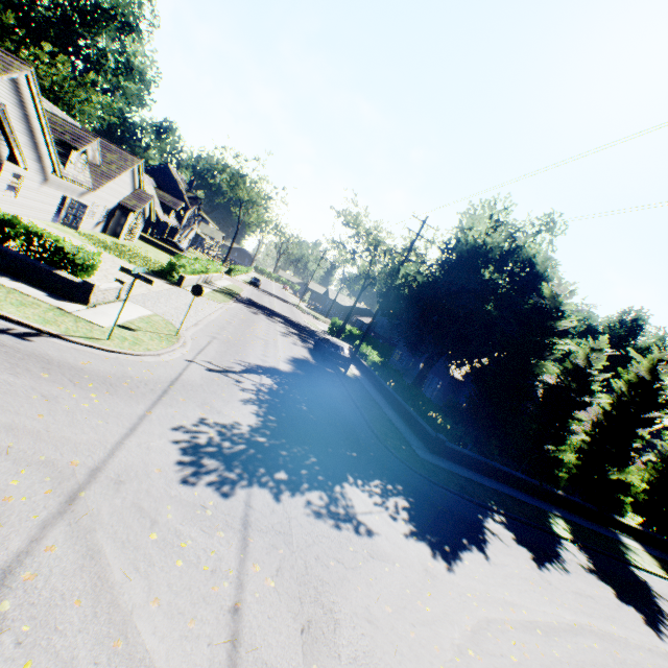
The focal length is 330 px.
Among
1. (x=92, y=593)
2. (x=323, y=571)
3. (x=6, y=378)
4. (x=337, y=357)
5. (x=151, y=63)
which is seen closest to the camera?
(x=92, y=593)

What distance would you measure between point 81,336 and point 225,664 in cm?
917

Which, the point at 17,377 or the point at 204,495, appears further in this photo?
the point at 17,377

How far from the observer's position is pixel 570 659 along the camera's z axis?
6.95 metres

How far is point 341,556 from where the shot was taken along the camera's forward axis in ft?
21.4

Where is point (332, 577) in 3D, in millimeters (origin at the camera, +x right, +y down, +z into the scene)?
(-28, 4315, 5914)

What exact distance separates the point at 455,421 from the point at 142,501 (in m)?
15.4

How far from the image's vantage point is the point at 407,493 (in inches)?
418

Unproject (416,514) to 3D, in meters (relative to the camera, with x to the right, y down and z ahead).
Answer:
(2.39, 5.18, 9.62)

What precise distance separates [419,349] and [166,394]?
1648 centimetres

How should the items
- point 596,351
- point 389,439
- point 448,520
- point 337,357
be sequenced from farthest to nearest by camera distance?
point 337,357 > point 596,351 > point 389,439 > point 448,520

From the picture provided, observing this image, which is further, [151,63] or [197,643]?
[151,63]

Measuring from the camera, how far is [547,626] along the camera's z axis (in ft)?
25.0

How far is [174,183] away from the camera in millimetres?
51562

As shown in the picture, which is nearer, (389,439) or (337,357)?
(389,439)

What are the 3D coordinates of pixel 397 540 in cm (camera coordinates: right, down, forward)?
(150, 490, 793)

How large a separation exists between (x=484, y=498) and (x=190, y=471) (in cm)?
1185

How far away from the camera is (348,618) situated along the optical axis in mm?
5289

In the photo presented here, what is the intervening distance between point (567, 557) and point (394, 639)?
10595 millimetres

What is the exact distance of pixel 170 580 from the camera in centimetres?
450

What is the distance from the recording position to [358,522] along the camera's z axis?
7855mm

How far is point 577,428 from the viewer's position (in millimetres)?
23344

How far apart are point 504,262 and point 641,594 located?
49.2 ft
